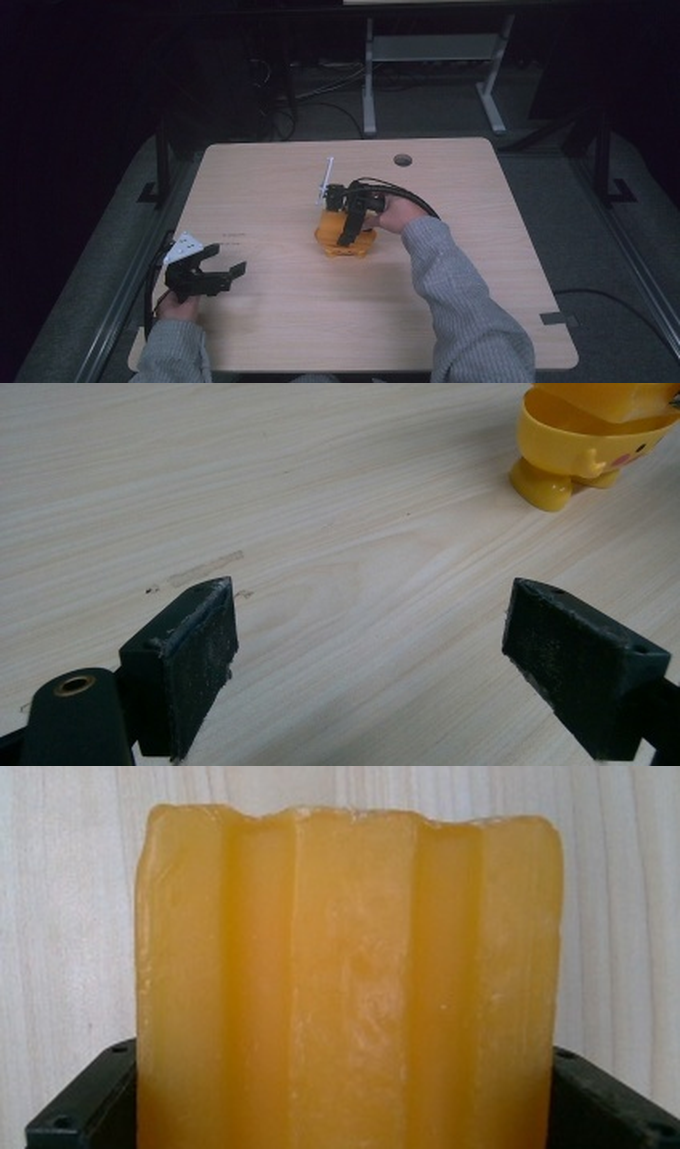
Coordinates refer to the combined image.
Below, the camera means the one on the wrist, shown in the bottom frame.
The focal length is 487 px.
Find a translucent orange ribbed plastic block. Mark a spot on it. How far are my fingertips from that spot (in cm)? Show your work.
Where the fingertips would meet: at (323, 1065), depth ≈ 11.2 cm
Translucent orange ribbed plastic block: at (347, 1051), depth ≈ 7.4 cm
Forward = object depth - fingertip depth = 7.4 - 11.2 = -3.8 cm
Right of the fingertips ≈ 0.1 cm
Down from the fingertips ≈ -0.5 cm
Distance = √(forward² + right² + down²) = √((-3.8)² + 0.1² + (-0.5)²) = 3.8 cm
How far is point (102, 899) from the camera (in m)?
0.166
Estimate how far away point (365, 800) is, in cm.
16.5
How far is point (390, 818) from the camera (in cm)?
7.3
